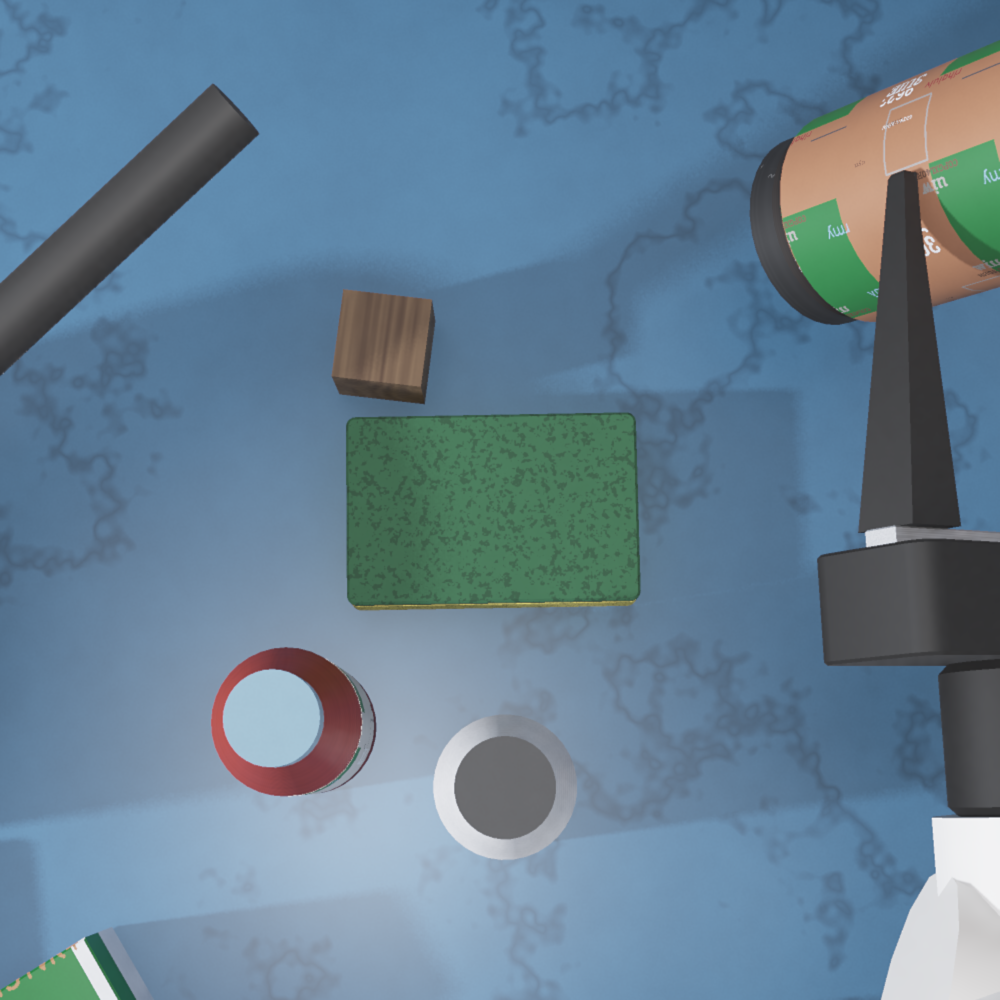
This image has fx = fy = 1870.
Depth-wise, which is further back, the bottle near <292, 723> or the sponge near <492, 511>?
the sponge
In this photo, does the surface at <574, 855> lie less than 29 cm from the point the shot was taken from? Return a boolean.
false
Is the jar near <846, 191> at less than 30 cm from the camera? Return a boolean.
false
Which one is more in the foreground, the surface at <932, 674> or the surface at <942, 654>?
the surface at <942, 654>
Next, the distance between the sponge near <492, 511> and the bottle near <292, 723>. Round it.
14 cm
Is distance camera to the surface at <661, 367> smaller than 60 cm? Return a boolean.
false
